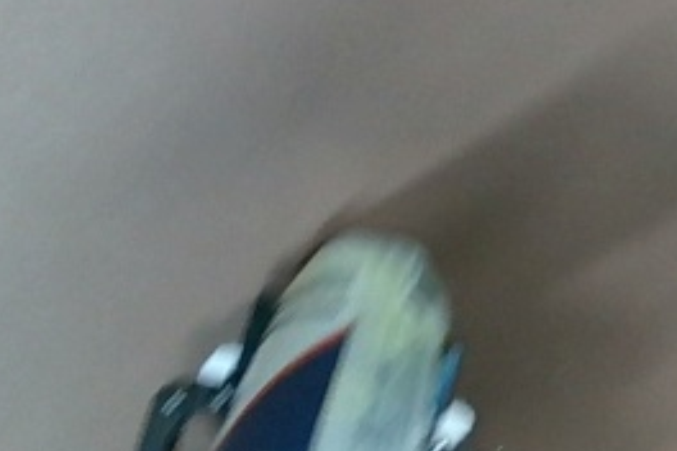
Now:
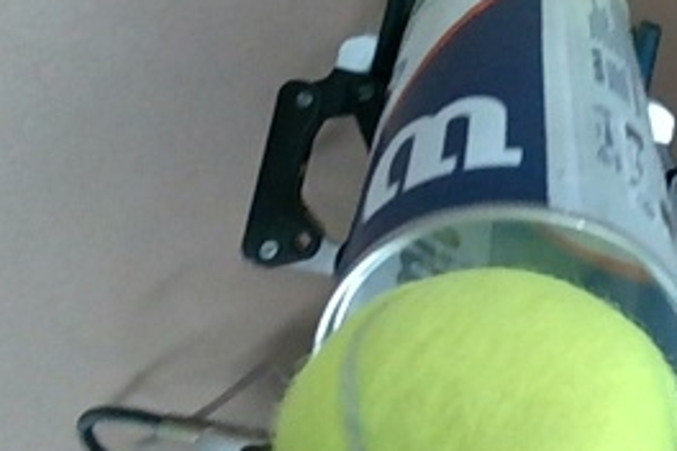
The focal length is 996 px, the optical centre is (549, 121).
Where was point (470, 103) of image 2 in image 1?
out of view
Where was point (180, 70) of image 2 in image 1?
[97, 335]
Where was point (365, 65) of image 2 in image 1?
[221, 379]
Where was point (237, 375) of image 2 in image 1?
out of view
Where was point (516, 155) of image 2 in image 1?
out of view
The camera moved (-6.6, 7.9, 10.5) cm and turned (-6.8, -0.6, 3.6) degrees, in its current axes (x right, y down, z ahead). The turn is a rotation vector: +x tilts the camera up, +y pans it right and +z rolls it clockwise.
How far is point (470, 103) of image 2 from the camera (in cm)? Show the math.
Same point in image 1: out of view, so can't triangulate
Depth ≈ 22.8 cm
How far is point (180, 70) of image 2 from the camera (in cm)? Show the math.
Same point in image 1: (97, 335)
Lens distortion: small
Corrected for the turn = (97, 335) rotated by (6.8, 0.6, -3.6) degrees = (129, 240)
Shift in y = 240 − 70 = 170 px
Pixels from centre = 240 − 121 = 119 px
Depth = (focal length × move down − pixels from centre × move ahead) / shift = (996 × 7.9 − 119 × 10.5) / 170 = (7868.4 − 1249.5) / 170 = 6618.9 / 170 = 38.9 cm
